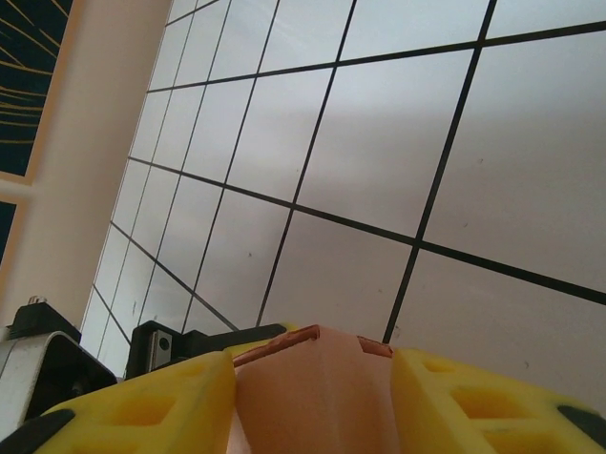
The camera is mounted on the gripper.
<question>Quick one: depth of the spot at pixel column 191, row 391? (Unit: millimetres)</question>
<answer>About 70 mm from the camera.</answer>
<question>Quick one: depth of the spot at pixel column 240, row 216? (Unit: millimetres)</question>
<answer>About 304 mm from the camera.</answer>
<question>Quick one: depth of the spot at pixel column 433, row 85? (Unit: millimetres)</question>
<answer>About 194 mm from the camera.</answer>
<question>Quick one: depth of the spot at pixel column 602, row 122? (Unit: millimetres)</question>
<answer>About 138 mm from the camera.</answer>
<question>Quick one: depth of the spot at pixel column 415, row 432? (Unit: millimetres)</question>
<answer>About 74 mm from the camera.</answer>
<question>Quick one: depth of the spot at pixel column 445, row 295? (Unit: millimetres)</question>
<answer>About 169 mm from the camera.</answer>
<question>What's the distance from my viewpoint to the spot at pixel column 390, row 72? (Unit: millimetres)</question>
<answer>Somewhere near 218 mm.</answer>
<question>Length of the straight line joining the spot at pixel column 445, row 295 and the spot at pixel column 390, row 72? (Unit: millimetres)</question>
<answer>approx 130 mm</answer>
